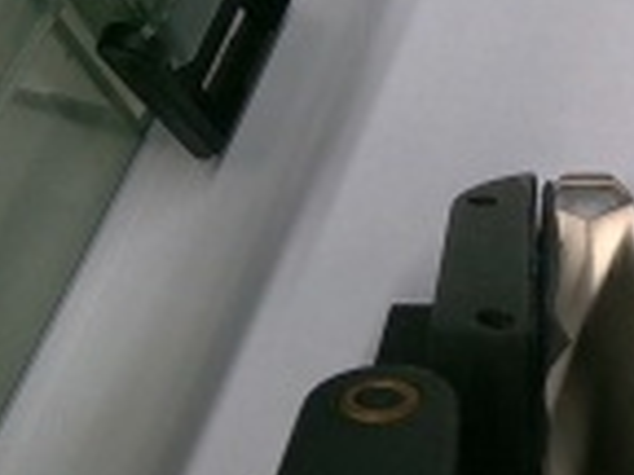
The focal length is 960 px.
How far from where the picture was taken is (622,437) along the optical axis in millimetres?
93

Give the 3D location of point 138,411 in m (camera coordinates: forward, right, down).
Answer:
(0.117, -0.020, 0.020)

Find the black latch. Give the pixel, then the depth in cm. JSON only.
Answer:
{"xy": [191, 32], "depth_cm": 10.9}

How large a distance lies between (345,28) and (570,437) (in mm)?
65

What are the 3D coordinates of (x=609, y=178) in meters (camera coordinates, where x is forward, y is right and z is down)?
(0.112, 0.035, -0.007)

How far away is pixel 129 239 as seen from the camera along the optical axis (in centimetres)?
12.5

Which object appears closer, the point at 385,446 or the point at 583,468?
the point at 385,446

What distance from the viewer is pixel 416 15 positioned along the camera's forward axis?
13.0cm

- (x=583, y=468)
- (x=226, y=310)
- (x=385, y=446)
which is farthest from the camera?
(x=226, y=310)

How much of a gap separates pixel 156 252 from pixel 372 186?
0.027 meters

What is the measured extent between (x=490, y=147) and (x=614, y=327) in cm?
3.4

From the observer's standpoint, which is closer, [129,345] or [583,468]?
[583,468]

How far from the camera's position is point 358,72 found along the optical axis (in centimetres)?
12.8

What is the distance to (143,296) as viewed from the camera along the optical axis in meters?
0.122

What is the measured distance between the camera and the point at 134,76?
0.109m

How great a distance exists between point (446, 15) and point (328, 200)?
31 mm

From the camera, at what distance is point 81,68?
0.107 m

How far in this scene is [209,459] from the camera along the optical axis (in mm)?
113
